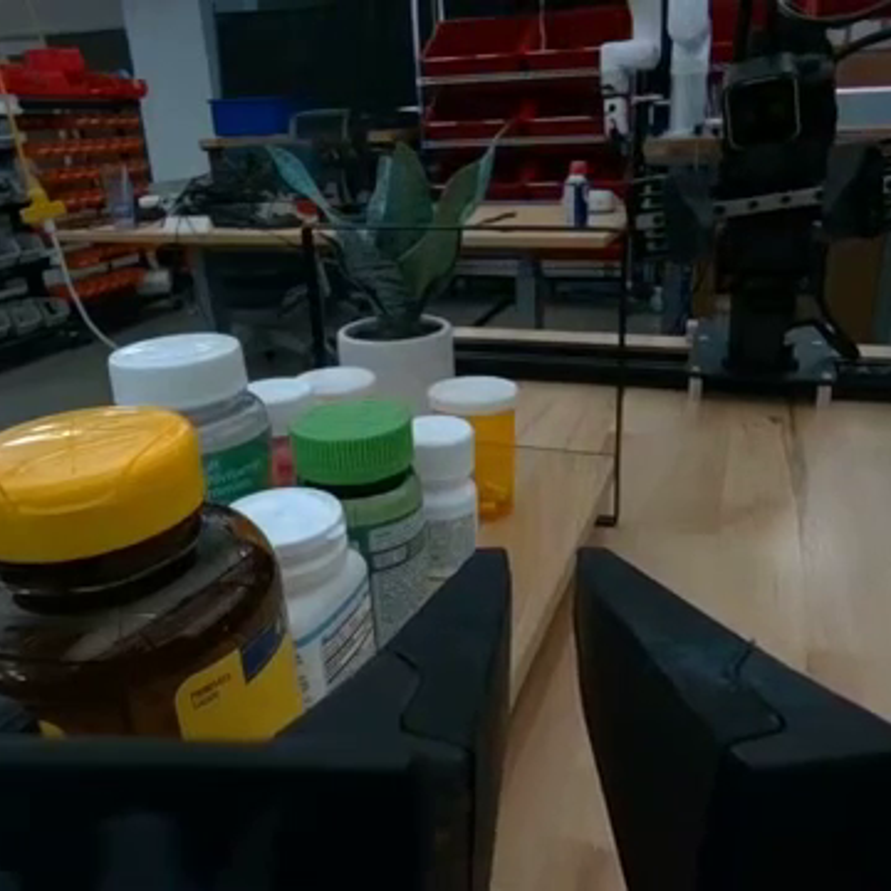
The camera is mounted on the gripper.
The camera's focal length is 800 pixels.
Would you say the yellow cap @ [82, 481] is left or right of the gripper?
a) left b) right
a
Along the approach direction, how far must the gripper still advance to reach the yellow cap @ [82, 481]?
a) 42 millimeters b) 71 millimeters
a
